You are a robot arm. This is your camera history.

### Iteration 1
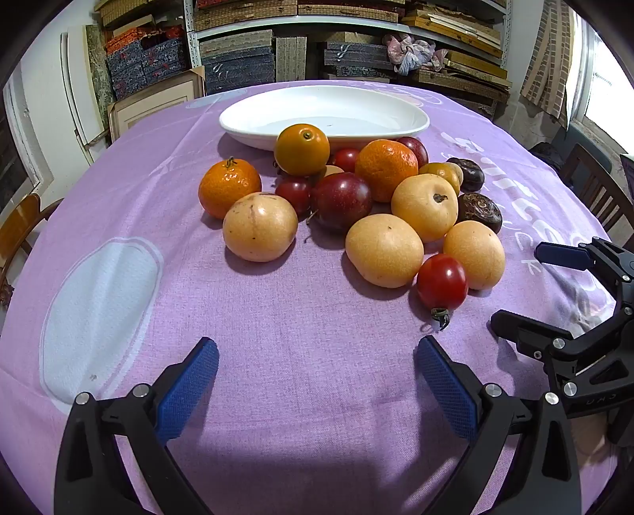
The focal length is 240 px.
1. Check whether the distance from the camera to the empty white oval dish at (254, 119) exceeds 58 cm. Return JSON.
{"estimate": false}

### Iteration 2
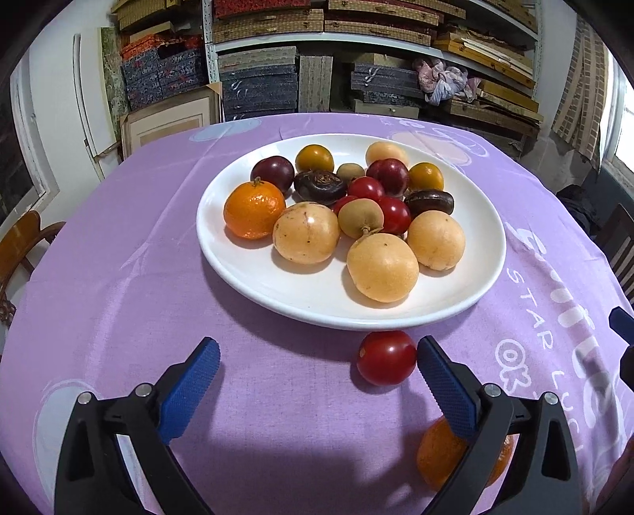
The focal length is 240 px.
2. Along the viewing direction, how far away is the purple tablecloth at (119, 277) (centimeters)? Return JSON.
{"estimate_cm": 17.1}
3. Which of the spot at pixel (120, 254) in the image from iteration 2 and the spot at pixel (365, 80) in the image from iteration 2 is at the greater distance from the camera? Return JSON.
{"estimate": "spot at pixel (365, 80) in the image from iteration 2"}
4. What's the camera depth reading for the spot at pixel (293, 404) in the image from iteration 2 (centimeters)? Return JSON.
{"estimate_cm": 11.5}

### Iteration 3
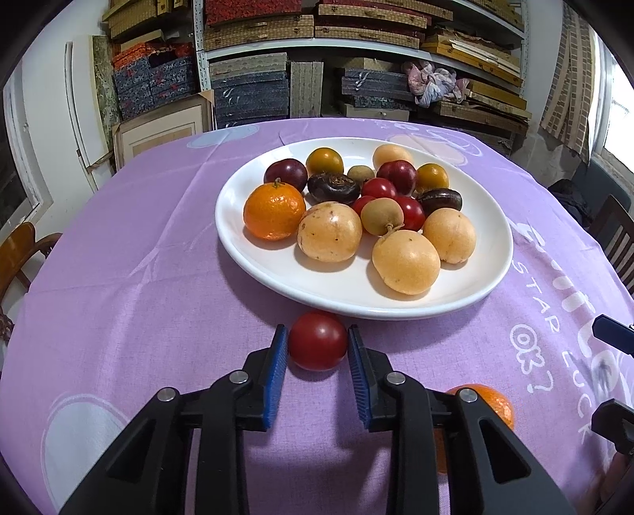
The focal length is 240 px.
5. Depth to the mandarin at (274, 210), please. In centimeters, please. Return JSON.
{"estimate_cm": 16.2}
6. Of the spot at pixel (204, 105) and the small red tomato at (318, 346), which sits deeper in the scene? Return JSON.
{"estimate": "spot at pixel (204, 105)"}
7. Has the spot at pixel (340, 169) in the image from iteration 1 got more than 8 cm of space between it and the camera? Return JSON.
{"estimate": true}
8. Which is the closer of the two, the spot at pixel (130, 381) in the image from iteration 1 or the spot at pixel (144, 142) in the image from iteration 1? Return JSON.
{"estimate": "spot at pixel (130, 381) in the image from iteration 1"}
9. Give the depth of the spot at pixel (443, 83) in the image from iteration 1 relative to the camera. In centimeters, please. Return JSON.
{"estimate_cm": 93.7}
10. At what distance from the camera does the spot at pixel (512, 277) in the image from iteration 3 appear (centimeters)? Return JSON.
{"estimate_cm": 17.1}
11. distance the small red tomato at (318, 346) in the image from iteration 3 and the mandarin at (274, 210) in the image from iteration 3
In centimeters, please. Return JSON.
{"estimate_cm": 9.7}
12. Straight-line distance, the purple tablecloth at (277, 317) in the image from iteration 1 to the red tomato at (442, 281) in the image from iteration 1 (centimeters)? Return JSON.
{"estimate_cm": 8.5}
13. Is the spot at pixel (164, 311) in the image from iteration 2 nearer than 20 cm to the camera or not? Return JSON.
{"estimate": true}
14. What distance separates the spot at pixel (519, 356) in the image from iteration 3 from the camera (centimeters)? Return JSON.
{"estimate_cm": 12.2}
